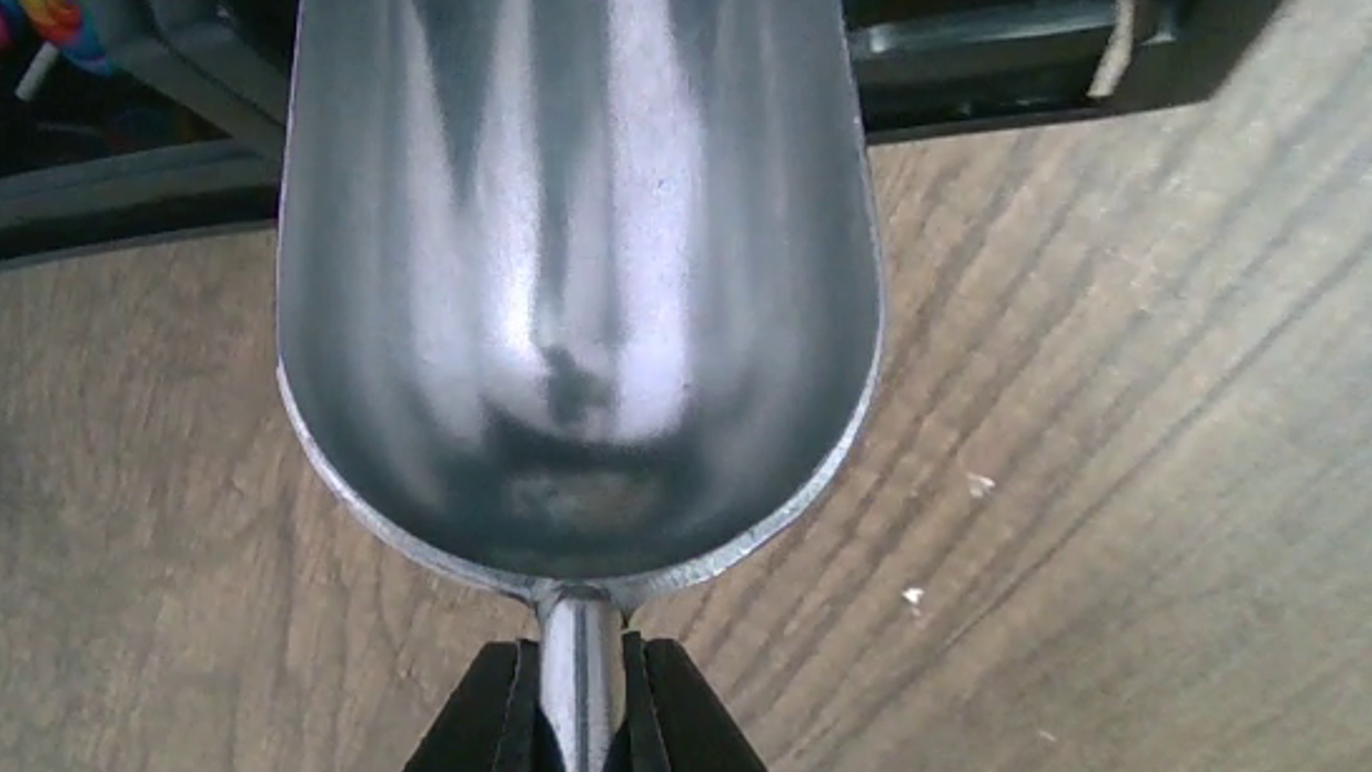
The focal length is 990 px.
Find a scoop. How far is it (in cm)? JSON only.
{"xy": [581, 257], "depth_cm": 9.3}
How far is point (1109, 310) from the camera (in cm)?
18.1
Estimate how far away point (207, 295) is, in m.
0.231
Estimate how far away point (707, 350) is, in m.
0.090
